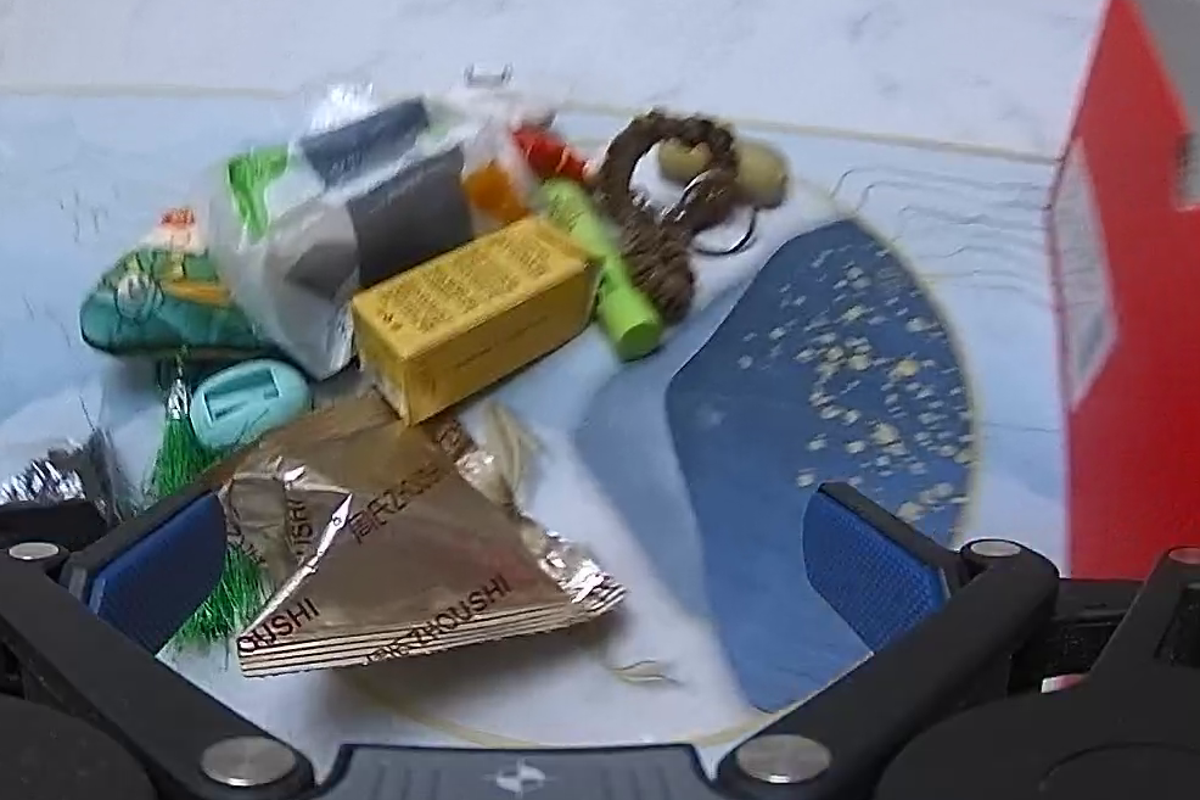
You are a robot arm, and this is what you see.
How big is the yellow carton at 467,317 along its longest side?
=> It's about 7.9 cm long.
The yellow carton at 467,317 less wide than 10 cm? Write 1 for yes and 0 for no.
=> 1
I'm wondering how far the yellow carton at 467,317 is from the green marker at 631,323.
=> roughly 5.5 cm
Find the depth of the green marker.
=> 29.2 cm, roughly.
